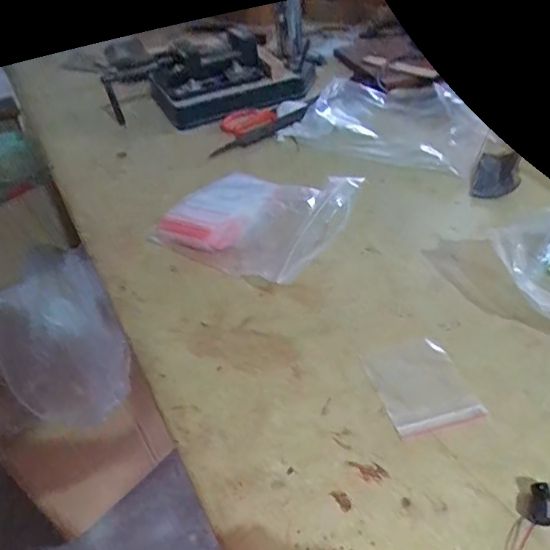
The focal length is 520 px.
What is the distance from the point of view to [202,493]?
0.322 m

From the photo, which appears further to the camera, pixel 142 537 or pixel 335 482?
pixel 142 537

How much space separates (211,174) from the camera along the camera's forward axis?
0.692 m

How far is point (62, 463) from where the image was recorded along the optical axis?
0.936 m

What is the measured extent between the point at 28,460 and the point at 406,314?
759mm

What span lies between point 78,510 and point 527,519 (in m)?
0.995

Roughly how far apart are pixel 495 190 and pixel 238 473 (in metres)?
0.390

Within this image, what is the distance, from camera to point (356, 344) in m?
0.412

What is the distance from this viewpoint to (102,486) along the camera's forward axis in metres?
1.046

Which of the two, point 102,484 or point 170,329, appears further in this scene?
point 102,484

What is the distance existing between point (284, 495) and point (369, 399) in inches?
3.56

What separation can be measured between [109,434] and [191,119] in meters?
0.597

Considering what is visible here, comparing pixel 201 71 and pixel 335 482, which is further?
pixel 201 71

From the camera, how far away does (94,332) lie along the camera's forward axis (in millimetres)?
785

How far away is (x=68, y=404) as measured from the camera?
0.784 metres

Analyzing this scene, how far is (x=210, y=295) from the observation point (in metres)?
0.465

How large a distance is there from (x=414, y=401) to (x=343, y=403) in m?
0.049

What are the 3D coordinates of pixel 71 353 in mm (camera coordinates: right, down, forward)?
(-303, 118, 769)

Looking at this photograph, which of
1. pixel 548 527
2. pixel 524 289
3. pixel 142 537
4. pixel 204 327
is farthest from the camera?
pixel 142 537

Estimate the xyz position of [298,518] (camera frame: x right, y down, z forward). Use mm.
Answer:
(14, 145, 308)

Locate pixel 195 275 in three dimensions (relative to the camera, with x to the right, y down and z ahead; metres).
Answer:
(-0.076, 0.000, 0.492)

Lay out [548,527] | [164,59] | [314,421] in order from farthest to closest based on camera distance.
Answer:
[164,59]
[314,421]
[548,527]

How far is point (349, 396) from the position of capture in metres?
0.371
